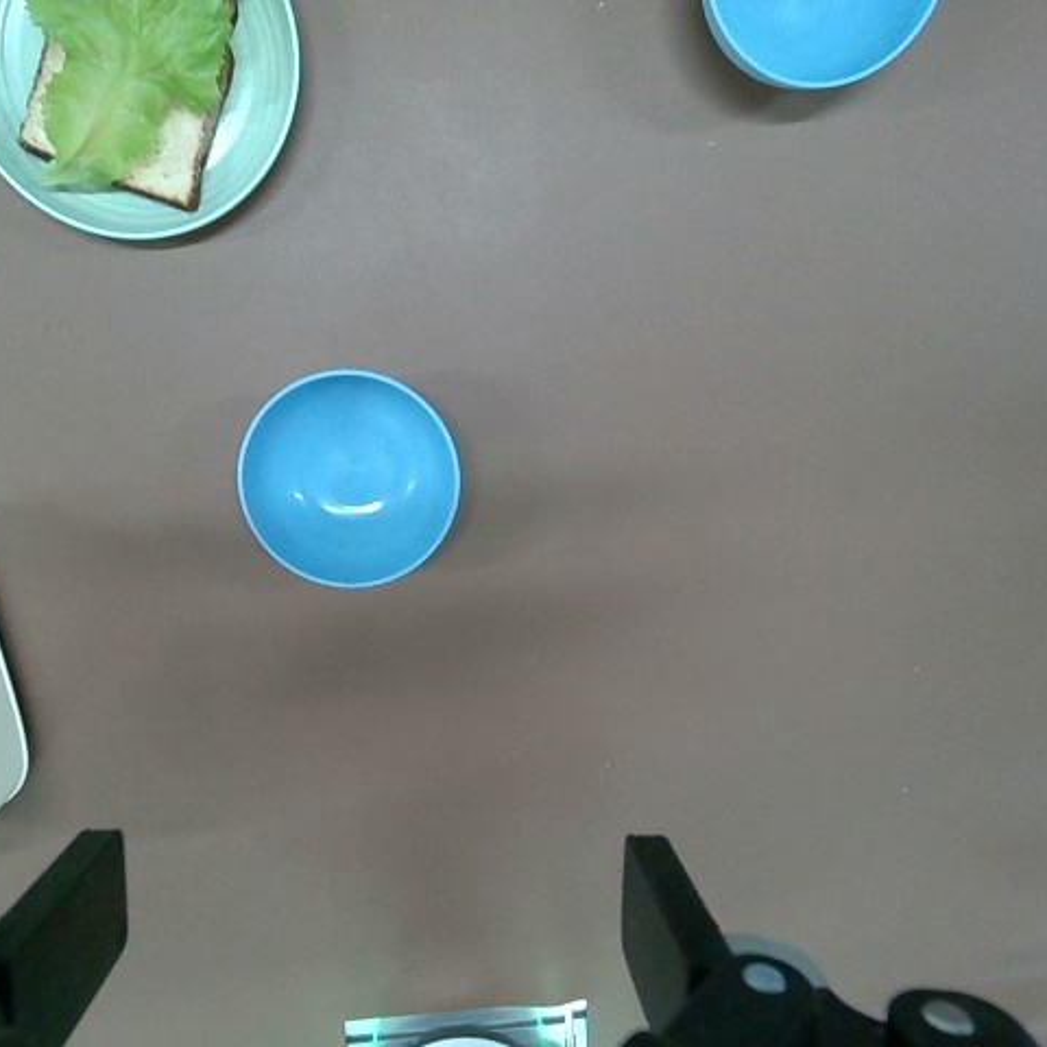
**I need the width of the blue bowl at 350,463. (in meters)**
Roughly 0.134 meters.

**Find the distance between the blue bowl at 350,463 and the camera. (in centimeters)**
Depth: 54.8 centimeters.

